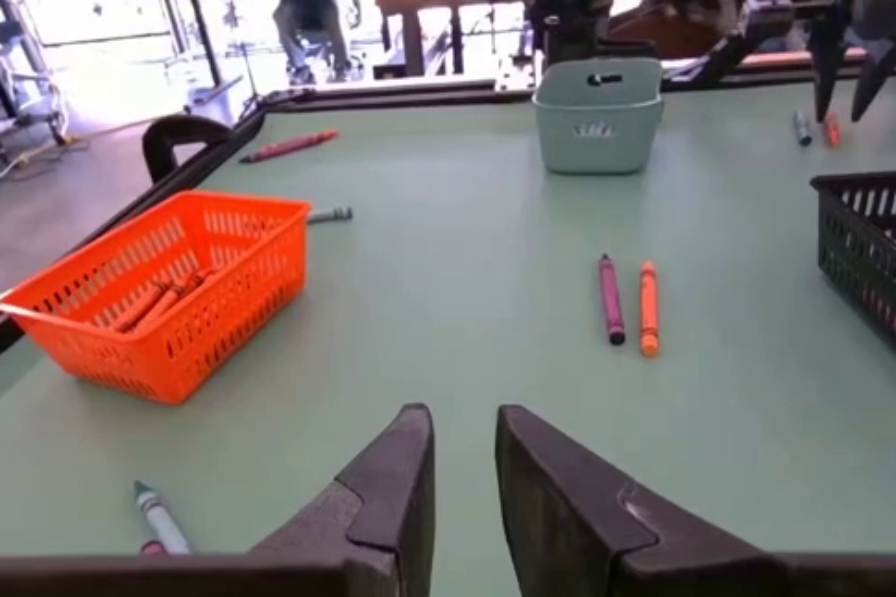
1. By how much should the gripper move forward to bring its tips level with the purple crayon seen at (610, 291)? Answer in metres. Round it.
Approximately 0.26m.
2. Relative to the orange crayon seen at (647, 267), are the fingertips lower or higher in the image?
The fingertips are lower in the image.
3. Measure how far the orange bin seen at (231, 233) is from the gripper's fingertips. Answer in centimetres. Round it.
Something like 37cm.
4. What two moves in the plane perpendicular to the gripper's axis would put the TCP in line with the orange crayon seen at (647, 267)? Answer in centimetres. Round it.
To line the gripper up with the orange crayon seen at (647, 267) in its own frame, it should move 14cm to the right and 4cm down.
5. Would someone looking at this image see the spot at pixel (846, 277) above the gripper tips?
Yes.
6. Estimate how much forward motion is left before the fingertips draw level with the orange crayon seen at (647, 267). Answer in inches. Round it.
11in ahead.
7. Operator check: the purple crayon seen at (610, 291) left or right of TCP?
The answer is right.
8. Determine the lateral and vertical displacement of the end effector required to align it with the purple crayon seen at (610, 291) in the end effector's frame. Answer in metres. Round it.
Move the gripper 0.11m to the right and 0.05m down.
